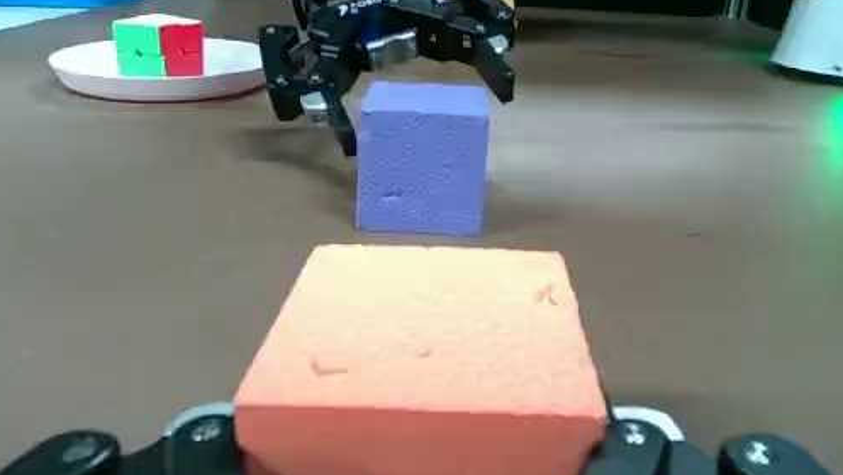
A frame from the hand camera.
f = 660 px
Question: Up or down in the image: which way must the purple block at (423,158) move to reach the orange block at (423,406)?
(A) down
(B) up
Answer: (A) down

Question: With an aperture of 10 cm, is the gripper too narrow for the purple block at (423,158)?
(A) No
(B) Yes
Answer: (A) No

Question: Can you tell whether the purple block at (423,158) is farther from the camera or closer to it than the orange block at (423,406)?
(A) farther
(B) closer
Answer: (A) farther

